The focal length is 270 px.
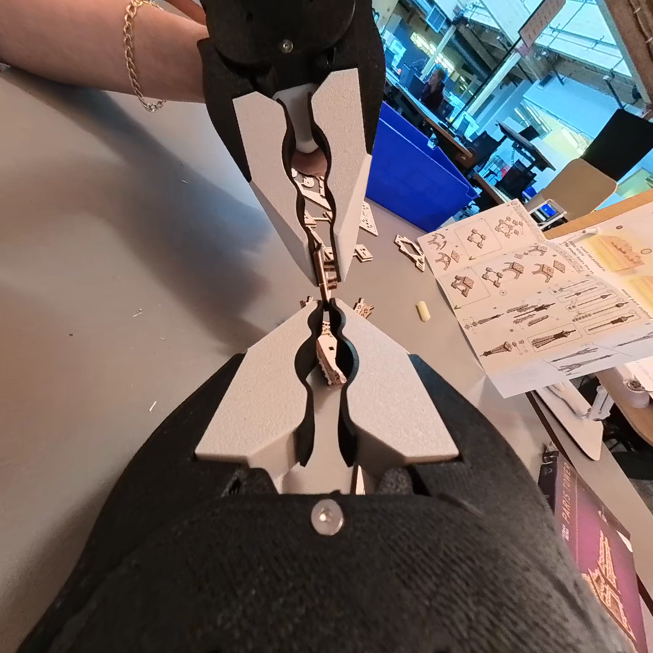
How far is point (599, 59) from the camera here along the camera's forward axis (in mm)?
4685

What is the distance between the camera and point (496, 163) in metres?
4.469

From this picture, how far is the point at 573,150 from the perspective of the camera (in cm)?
483.4

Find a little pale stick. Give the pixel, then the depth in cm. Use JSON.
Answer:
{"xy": [423, 310], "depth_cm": 33.7}

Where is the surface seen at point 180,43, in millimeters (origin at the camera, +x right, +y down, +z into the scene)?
(-104, -203, 196)

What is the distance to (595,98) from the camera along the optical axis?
475.5 cm

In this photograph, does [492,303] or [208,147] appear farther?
[492,303]

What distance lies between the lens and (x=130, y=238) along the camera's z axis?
0.599ft

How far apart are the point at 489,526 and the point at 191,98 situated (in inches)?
12.25

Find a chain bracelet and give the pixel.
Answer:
[132,68]

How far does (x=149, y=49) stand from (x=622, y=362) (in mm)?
451

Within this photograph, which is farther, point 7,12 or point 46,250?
point 7,12

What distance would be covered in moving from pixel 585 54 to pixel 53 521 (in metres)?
8.076

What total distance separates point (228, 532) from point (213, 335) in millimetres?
143

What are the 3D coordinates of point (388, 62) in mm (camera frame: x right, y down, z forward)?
(1094, -4680, 4855)

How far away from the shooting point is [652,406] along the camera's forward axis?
266 millimetres

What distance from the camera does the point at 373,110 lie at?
136 millimetres

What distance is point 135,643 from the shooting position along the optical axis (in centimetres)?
3.7
